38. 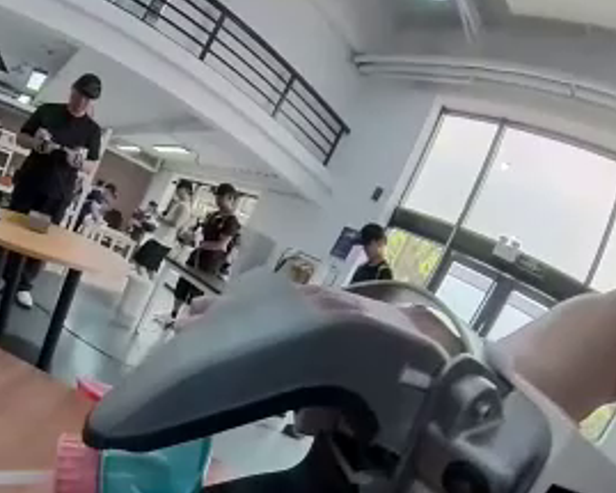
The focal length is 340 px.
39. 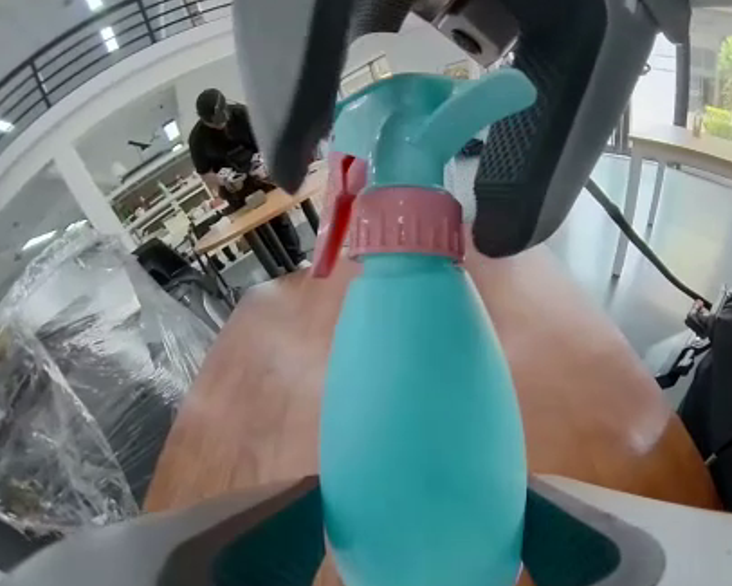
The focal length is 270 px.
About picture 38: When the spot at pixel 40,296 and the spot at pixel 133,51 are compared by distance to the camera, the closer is the spot at pixel 40,296.
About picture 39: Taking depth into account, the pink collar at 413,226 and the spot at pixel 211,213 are 3.73 m apart.
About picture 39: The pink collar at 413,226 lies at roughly 0.06 m from the camera.
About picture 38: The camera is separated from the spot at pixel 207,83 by 3.75 m.
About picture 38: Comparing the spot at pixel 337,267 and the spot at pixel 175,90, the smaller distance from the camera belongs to the spot at pixel 175,90.
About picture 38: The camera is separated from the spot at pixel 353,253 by 4.89 m.
